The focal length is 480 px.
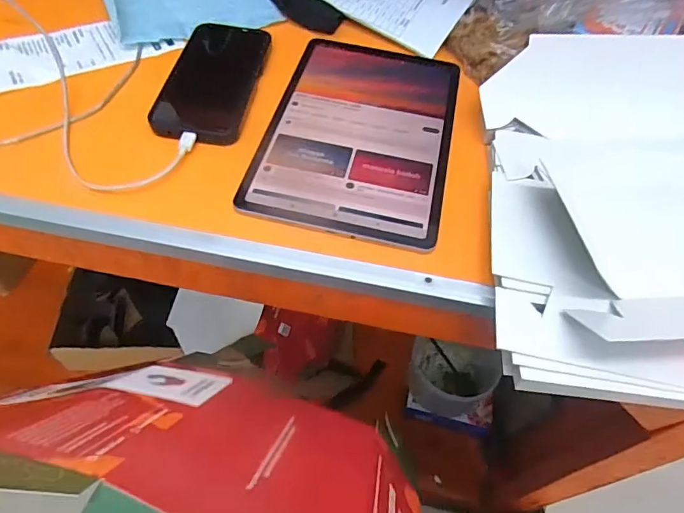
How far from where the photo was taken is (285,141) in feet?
1.395

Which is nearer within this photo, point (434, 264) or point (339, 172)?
point (434, 264)

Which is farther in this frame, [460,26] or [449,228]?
[460,26]

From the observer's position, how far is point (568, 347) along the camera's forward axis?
316mm

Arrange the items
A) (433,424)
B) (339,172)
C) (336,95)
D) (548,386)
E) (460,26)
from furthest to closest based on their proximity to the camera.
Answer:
1. (433,424)
2. (460,26)
3. (336,95)
4. (339,172)
5. (548,386)

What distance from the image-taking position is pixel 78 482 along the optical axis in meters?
0.184

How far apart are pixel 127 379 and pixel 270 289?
0.395 feet

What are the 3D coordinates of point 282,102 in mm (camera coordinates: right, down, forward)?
(-57, -147, 456)

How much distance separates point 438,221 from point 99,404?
0.268m

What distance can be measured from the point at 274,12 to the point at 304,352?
559 mm

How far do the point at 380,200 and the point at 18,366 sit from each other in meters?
1.123

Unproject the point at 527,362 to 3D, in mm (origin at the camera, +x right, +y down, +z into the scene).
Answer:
(117, 67, 303)

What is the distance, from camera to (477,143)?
443 mm

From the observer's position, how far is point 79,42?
0.497m

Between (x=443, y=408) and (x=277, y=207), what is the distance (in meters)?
0.718

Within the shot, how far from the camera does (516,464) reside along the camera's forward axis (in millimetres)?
900

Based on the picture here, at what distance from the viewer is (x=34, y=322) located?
3.774ft

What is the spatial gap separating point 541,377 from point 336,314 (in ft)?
0.523

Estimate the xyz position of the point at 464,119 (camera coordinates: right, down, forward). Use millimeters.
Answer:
(118, -132, 460)

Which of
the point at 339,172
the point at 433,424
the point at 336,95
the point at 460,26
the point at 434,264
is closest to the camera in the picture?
the point at 434,264

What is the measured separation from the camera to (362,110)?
46.3 cm

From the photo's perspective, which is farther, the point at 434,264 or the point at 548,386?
the point at 434,264

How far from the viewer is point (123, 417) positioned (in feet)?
0.806
